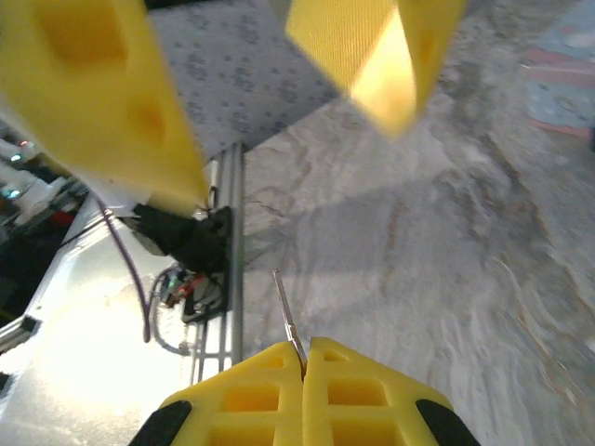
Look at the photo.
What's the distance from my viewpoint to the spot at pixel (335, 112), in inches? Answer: about 24.1 in
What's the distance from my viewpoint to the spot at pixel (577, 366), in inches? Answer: about 9.2 in
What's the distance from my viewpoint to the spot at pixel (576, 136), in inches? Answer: about 13.4 in
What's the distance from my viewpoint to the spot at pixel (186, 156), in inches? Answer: about 2.4 in
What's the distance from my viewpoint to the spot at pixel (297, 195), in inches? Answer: about 20.5 in
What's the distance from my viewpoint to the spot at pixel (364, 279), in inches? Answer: about 14.5 in
